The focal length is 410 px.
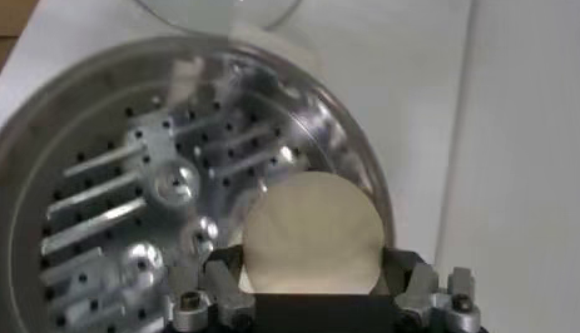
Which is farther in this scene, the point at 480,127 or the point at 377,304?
the point at 480,127

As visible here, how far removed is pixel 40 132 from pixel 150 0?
309 mm

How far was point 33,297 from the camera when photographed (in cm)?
30.9

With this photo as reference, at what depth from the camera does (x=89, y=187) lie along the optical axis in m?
0.341

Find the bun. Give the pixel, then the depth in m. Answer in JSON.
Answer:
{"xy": [312, 233], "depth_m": 0.226}

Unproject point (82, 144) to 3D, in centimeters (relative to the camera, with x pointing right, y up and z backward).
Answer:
(-17.5, 1.9, -34.4)

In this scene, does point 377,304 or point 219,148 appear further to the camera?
point 219,148

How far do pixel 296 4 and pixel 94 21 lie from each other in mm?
276

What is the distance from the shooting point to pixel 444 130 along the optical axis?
2.053 feet

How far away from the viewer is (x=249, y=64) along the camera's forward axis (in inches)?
13.16

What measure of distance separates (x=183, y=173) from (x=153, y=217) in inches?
1.77

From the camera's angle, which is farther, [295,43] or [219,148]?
[295,43]

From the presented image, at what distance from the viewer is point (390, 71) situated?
620 millimetres

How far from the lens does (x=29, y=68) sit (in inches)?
19.13

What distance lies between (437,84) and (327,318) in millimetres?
564

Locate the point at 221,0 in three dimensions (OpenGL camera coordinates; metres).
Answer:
(-0.096, 0.232, -0.567)

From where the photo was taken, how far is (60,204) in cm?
33.0

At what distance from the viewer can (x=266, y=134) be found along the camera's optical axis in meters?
0.386
